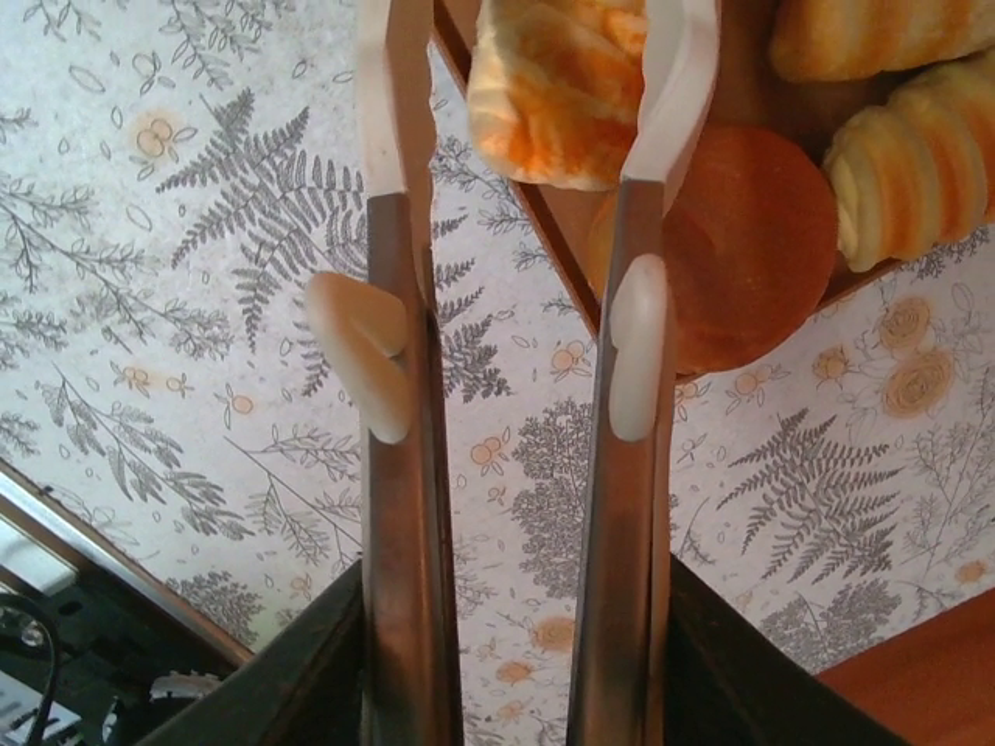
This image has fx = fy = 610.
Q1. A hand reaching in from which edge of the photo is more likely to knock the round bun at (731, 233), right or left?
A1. right

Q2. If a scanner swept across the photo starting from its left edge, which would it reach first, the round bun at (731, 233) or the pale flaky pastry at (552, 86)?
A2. the pale flaky pastry

